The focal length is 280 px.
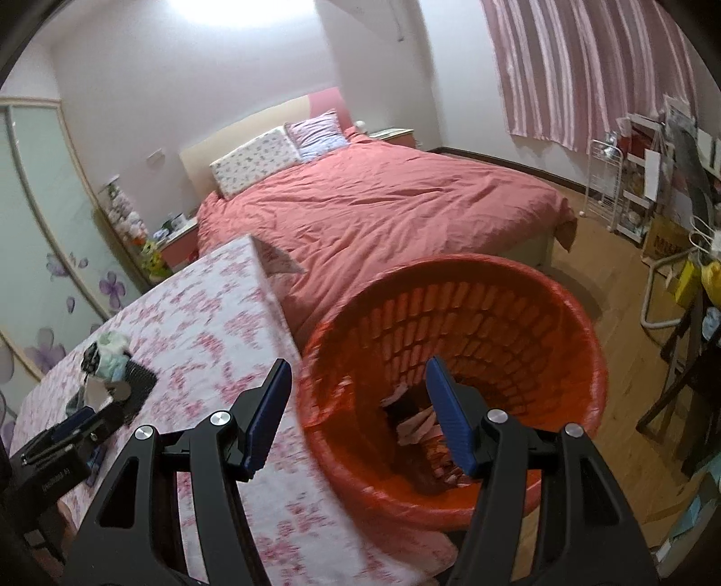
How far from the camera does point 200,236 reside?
1457 millimetres

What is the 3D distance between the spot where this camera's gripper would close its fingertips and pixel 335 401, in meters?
0.11

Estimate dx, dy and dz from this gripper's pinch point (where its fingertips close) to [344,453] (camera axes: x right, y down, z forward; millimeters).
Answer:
(-14, 87, 61)

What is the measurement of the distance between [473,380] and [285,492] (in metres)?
0.34

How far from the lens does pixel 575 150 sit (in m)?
1.39

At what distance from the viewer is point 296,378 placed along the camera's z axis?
234 millimetres

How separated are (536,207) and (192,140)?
235.2 cm

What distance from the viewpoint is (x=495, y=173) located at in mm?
999

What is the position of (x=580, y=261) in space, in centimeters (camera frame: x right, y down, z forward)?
(115.4, -17.2, 112.5)

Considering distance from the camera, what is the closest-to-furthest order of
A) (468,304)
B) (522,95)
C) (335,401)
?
(335,401), (468,304), (522,95)

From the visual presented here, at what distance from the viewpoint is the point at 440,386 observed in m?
0.10

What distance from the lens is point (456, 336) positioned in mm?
363

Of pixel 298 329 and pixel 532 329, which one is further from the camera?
pixel 298 329

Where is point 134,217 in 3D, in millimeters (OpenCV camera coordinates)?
(-1807, -608, 1604)

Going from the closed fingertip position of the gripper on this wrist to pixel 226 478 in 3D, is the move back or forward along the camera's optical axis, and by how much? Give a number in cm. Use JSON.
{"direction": "back", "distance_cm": 7.8}

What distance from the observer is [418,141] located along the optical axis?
2.63m

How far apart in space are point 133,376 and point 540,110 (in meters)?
2.60

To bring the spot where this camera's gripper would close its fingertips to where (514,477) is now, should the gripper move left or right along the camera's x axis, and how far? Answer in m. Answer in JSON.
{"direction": "right", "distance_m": 0.036}

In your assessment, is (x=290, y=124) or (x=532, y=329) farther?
(x=290, y=124)

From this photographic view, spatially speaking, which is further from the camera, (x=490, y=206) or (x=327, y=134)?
(x=327, y=134)

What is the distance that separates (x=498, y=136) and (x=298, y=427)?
2.80 metres

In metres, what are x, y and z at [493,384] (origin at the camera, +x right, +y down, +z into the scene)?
(0.202, 0.138, 0.376)

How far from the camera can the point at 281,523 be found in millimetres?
133

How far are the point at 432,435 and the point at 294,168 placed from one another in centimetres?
195.8

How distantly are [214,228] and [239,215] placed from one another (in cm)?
16.2

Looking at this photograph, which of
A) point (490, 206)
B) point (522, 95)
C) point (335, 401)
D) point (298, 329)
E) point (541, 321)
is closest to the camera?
point (335, 401)

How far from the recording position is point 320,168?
5.563ft
